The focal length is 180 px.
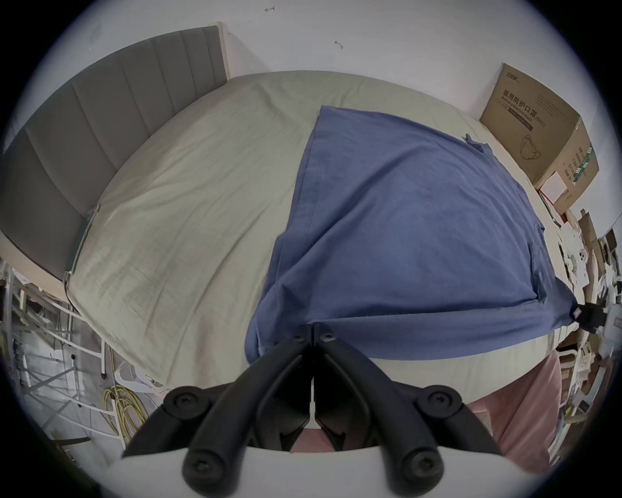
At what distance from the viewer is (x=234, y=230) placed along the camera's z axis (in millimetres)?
190

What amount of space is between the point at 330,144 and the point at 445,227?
0.21 metres

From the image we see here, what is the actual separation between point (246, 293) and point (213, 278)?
3.9 centimetres

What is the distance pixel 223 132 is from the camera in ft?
0.97

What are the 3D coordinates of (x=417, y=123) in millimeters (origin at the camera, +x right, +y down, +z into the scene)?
(257, -306, 330)

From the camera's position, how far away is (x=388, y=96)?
451mm

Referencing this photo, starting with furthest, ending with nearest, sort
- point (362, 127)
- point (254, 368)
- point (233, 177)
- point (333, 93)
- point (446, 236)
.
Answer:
point (333, 93), point (362, 127), point (233, 177), point (446, 236), point (254, 368)

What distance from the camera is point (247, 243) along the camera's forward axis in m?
0.18

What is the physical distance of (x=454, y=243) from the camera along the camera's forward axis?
194mm

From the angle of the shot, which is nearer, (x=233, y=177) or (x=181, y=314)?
(x=181, y=314)

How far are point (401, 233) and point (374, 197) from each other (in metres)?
0.06

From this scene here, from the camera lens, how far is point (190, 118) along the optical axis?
363mm

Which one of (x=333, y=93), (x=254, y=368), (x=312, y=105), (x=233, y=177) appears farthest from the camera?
(x=333, y=93)

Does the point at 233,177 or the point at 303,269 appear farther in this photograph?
the point at 233,177

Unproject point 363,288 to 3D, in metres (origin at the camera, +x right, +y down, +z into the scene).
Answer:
(0.052, 0.039, 0.179)

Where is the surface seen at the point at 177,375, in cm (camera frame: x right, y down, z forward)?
(-13.3, 12.5, 12.3)

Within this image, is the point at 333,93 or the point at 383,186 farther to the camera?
the point at 333,93

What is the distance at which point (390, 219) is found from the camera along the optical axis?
0.20 m

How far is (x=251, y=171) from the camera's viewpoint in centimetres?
23.6

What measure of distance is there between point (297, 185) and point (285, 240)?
81 millimetres

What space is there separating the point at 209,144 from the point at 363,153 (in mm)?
280

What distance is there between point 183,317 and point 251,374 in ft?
0.44

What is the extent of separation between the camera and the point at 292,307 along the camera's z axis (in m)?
0.16
